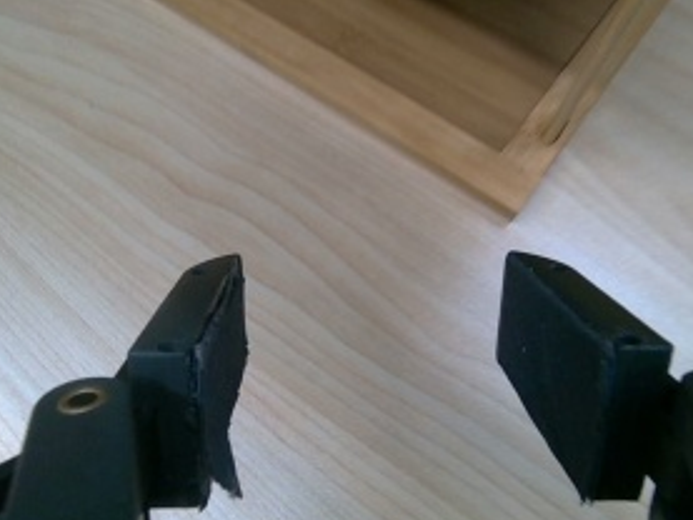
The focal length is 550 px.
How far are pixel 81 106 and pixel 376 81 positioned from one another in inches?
5.66

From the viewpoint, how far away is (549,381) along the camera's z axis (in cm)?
8.6

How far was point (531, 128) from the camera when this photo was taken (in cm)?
24.3

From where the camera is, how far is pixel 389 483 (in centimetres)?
20.2

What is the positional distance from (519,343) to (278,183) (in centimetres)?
16.7

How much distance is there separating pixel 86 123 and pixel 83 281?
81mm

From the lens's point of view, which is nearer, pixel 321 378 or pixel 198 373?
pixel 198 373

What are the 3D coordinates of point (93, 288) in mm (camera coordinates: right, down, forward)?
(-108, 12, 229)

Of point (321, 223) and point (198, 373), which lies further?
point (321, 223)

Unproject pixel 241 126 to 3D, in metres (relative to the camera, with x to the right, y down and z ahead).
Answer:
(-0.050, -0.063, 0.255)

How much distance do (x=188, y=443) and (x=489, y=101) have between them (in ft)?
0.73

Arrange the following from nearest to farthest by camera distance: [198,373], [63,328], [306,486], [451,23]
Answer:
[198,373] → [306,486] → [63,328] → [451,23]

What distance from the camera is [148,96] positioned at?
0.26m

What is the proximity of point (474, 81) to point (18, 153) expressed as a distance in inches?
8.58

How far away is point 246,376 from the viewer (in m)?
0.22

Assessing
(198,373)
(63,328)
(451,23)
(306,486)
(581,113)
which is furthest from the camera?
(451,23)

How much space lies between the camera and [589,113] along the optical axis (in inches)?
9.98

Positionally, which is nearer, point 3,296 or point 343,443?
point 343,443

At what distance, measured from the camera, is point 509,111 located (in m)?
0.25

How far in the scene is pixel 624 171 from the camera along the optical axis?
9.58 inches

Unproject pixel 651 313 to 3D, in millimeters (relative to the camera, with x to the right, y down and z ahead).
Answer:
(123, 22, 222)

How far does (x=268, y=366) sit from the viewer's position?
0.712 ft
